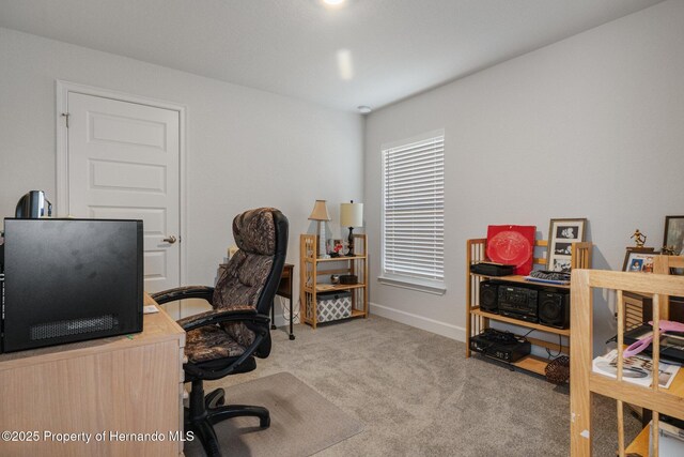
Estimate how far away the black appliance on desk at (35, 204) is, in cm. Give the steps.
Edges: (16, 206), (52, 206)
True size ≈ 15.1 cm
Size in the image = 52 - 16 = 36 px
Focal length ≈ 350 px
Distance from the camera = focal length * true size / size in the image = 350 * 15.1 / 36 = 146.8 cm
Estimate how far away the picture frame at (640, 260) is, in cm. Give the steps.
Edges: (625, 253), (658, 253)
True size ≈ 20.4 cm
Size in the image = 658 - 625 = 33 px
Distance from the camera = focal length * true size / size in the image = 350 * 20.4 / 33 = 216.4 cm
